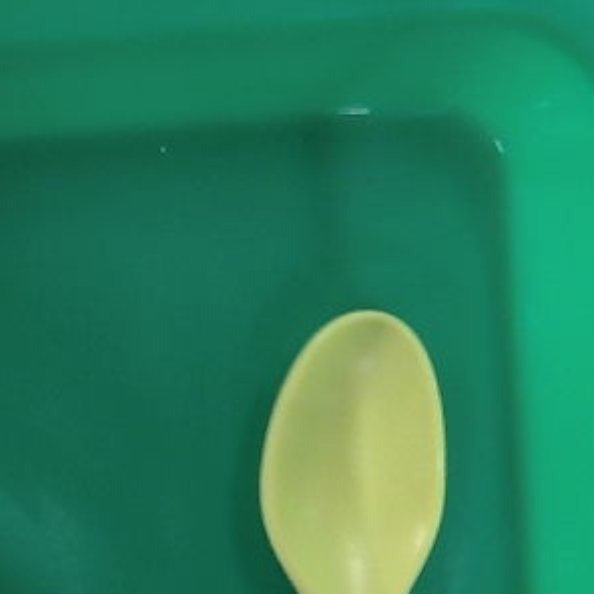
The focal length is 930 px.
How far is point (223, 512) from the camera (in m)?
0.172
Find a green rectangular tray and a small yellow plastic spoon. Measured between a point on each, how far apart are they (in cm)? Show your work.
Green rectangular tray: at (15, 29), depth ≈ 13.6 cm
Small yellow plastic spoon: at (352, 468), depth ≈ 15.3 cm
Difference in the image plane ≈ 8.4 cm
Depth difference = 15.3 - 13.6 = 1.7 cm
Distance = sqrt(difference in the image plane^2 + depth difference^2) = sqrt(8.4^2 + 1.7^2) = 8.6 cm
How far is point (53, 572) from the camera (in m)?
0.172
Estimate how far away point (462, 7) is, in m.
0.138
